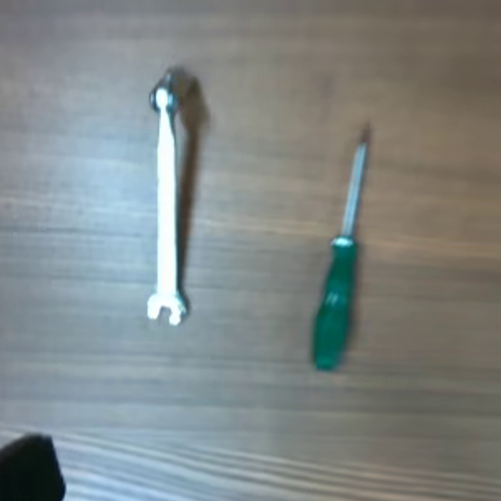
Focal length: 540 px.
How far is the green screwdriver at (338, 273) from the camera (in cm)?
30.2
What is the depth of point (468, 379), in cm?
30.5
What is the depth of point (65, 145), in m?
0.310
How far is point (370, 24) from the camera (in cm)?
30.6
